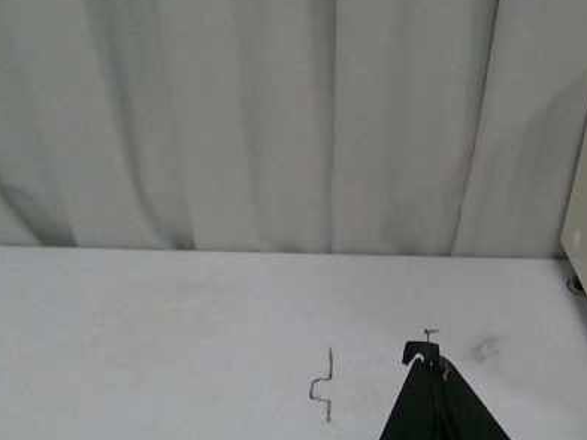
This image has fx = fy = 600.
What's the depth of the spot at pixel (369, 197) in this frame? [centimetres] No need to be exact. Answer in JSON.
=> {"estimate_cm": 52}
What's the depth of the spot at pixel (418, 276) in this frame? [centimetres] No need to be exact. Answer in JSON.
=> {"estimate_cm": 53}
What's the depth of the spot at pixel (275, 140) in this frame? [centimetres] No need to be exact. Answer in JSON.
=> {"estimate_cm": 50}
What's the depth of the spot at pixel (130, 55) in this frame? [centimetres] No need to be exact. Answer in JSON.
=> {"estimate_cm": 48}
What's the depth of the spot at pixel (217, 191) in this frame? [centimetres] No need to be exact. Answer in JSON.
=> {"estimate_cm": 53}
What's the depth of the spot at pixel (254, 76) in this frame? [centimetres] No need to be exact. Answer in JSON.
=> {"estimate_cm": 47}
